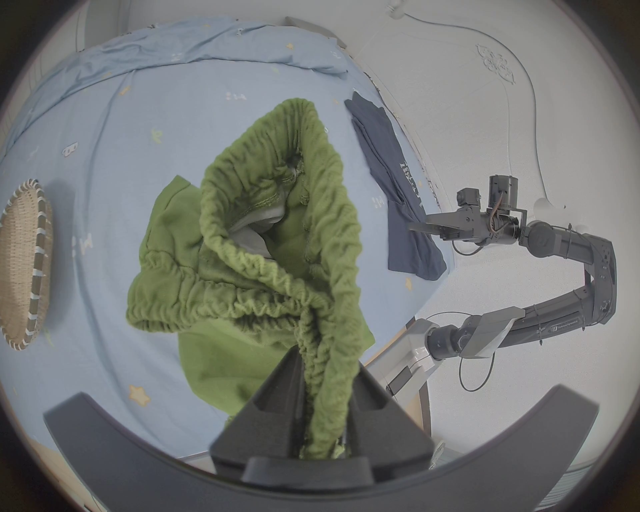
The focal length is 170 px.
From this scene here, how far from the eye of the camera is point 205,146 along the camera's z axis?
24.8 cm

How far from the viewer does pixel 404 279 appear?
1.440 feet

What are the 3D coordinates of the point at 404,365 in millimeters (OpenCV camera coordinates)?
(205, 264, 350)

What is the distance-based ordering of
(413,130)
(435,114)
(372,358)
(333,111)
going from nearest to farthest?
(372,358)
(333,111)
(435,114)
(413,130)

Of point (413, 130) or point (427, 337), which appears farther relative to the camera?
point (413, 130)

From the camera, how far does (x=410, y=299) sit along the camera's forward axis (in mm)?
439

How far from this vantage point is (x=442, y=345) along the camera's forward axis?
0.335m

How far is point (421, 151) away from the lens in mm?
660

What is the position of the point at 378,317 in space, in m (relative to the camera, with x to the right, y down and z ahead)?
(0.132, 0.139, 0.369)

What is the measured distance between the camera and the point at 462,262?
2.129ft

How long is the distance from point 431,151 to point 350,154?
50.8cm

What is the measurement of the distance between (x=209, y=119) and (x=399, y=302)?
1.998ft

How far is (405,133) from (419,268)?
663 millimetres

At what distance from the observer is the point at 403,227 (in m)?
0.465

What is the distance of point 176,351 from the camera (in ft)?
0.592

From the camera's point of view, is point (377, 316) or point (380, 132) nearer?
point (377, 316)

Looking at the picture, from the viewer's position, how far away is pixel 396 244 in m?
0.440

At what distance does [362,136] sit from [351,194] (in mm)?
250

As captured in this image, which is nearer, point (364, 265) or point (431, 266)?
point (364, 265)

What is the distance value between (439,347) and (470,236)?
0.308 m

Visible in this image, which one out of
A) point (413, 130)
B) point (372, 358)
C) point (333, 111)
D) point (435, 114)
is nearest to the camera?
point (372, 358)

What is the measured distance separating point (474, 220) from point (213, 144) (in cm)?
44.8

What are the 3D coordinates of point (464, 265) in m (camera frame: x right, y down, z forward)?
(0.657, 0.040, 0.641)
